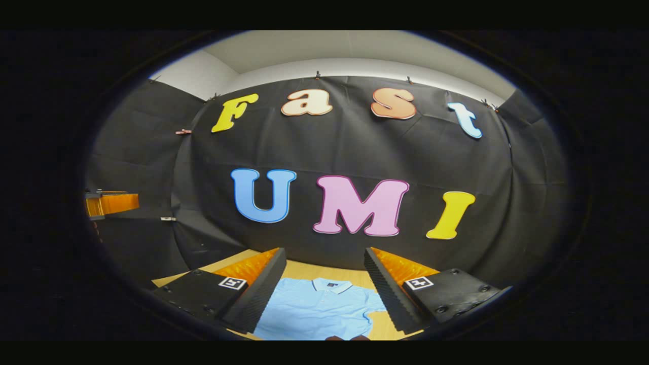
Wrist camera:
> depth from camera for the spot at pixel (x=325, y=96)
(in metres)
0.644 metres or so.
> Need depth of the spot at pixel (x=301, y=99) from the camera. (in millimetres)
Estimated at 662 millimetres.
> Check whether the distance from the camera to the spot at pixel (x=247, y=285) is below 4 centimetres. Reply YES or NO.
NO
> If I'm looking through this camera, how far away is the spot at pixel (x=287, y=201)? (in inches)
About 26.6 inches from the camera.
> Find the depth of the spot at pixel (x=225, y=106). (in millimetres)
About 640 millimetres from the camera.
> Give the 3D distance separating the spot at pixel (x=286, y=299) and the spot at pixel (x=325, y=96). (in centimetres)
About 101.1 centimetres.
